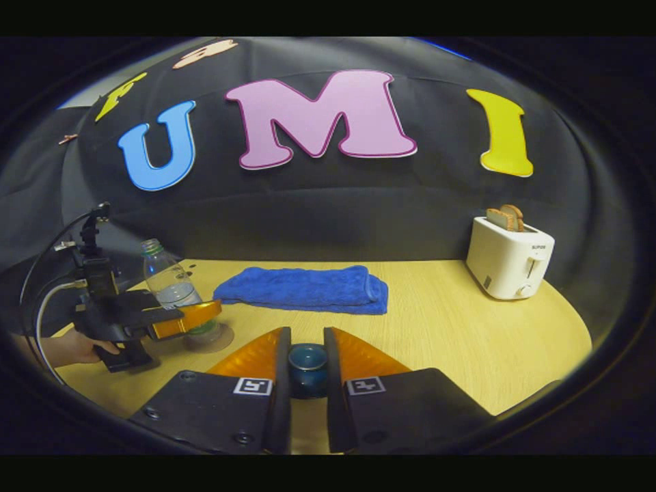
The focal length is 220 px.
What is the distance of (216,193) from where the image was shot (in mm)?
473

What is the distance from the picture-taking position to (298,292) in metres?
0.42

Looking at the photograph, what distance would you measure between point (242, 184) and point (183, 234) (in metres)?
0.29

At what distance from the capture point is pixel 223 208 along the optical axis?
496 millimetres

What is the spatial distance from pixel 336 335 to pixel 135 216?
2.575 ft

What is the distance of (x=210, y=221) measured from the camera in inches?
20.67

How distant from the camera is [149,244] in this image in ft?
0.74

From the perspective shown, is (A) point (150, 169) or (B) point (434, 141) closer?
(B) point (434, 141)

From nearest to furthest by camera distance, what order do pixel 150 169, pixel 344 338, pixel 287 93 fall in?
pixel 344 338 < pixel 287 93 < pixel 150 169

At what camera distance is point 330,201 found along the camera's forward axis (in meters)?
0.47

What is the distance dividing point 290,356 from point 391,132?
44.3 centimetres

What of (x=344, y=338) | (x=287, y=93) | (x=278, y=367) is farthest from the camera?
(x=287, y=93)

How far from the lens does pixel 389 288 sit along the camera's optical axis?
0.44 m

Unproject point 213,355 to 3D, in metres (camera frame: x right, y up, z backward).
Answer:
(-0.180, -0.201, -0.274)

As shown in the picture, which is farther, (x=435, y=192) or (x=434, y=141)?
(x=435, y=192)

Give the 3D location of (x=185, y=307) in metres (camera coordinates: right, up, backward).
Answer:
(-0.182, -0.091, -0.228)

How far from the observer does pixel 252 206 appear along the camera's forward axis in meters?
0.49

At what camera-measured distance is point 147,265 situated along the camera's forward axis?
22.1cm

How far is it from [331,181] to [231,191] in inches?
9.39

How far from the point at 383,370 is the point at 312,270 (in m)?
0.42

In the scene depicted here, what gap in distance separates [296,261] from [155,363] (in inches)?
17.46

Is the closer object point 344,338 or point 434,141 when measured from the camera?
point 344,338

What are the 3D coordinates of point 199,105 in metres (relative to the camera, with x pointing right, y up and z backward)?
(-0.293, 0.389, -0.350)
